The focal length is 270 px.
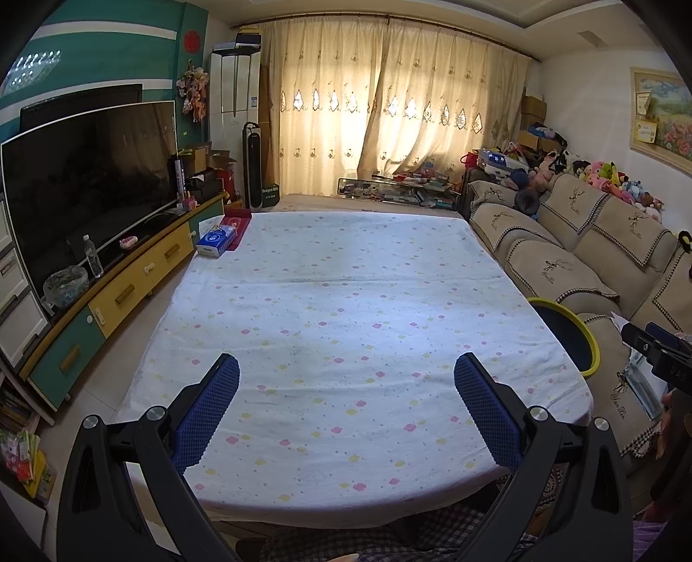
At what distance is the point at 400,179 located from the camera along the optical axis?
2612 millimetres

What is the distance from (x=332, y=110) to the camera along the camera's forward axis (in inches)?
96.22

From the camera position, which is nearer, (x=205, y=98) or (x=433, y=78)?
(x=205, y=98)

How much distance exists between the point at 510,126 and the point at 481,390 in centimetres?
334.0

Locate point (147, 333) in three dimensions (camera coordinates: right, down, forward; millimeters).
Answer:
(-1082, 266, 1166)

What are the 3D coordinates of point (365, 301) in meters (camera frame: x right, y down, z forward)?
(0.031, 0.024, 0.382)

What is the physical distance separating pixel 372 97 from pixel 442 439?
9.936 feet

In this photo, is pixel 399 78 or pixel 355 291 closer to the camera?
pixel 355 291

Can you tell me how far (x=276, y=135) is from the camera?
2572mm

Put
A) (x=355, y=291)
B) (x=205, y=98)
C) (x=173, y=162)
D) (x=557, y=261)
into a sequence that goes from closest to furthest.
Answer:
1. (x=355, y=291)
2. (x=557, y=261)
3. (x=173, y=162)
4. (x=205, y=98)

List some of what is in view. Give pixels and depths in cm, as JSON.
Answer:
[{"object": "table", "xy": [346, 346], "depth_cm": 31.0}]

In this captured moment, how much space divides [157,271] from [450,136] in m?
3.022

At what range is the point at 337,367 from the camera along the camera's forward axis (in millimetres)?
285

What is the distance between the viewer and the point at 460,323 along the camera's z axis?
0.353 meters

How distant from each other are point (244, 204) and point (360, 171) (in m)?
1.331

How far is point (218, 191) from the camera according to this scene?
202.5 centimetres

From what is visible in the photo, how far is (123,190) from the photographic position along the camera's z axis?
120.5 centimetres

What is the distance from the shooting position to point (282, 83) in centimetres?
224.9
